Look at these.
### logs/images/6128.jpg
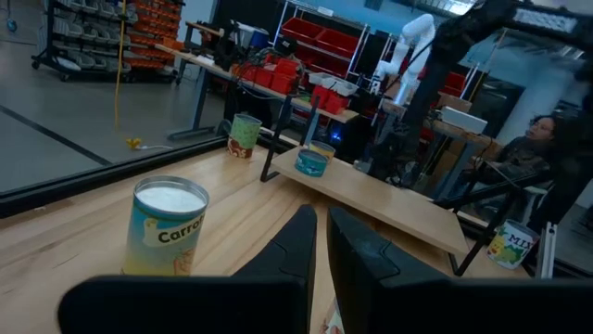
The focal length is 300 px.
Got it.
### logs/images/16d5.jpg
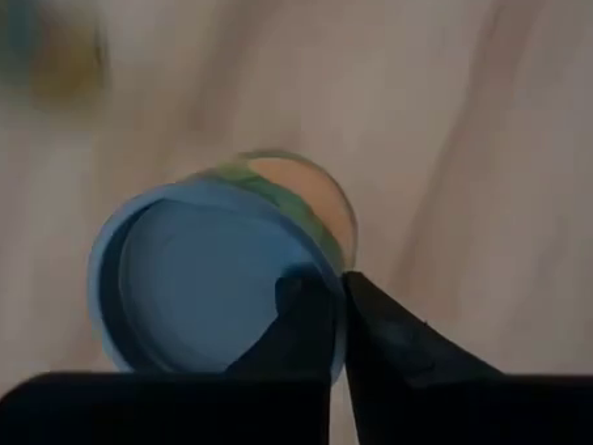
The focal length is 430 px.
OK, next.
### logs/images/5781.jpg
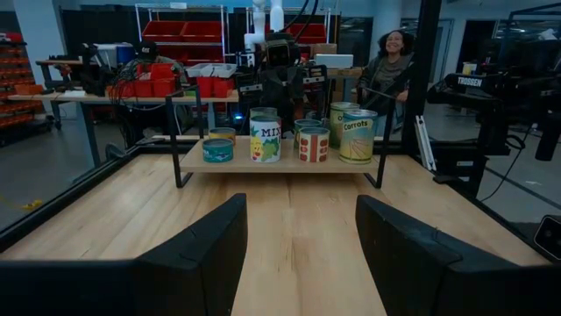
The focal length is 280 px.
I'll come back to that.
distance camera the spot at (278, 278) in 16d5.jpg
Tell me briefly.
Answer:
The spot at (278, 278) in 16d5.jpg sits 0.11 m from the camera.
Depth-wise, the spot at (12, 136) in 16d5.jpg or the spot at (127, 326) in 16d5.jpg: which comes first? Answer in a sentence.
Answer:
Of the spot at (12, 136) in 16d5.jpg and the spot at (127, 326) in 16d5.jpg, the camera is closer to the spot at (127, 326) in 16d5.jpg.
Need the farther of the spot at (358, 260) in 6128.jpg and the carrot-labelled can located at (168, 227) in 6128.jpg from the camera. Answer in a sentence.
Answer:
Ranking the spot at (358, 260) in 6128.jpg and the carrot-labelled can located at (168, 227) in 6128.jpg by depth, the farther comes out as the carrot-labelled can located at (168, 227) in 6128.jpg.
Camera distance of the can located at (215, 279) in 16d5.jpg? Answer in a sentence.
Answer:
In camera coordinates, the can located at (215, 279) in 16d5.jpg has a depth of 0.11 m.
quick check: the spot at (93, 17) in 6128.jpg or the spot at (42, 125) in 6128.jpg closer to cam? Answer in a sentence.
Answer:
Out of the spot at (93, 17) in 6128.jpg and the spot at (42, 125) in 6128.jpg, closest to the camera is the spot at (42, 125) in 6128.jpg.
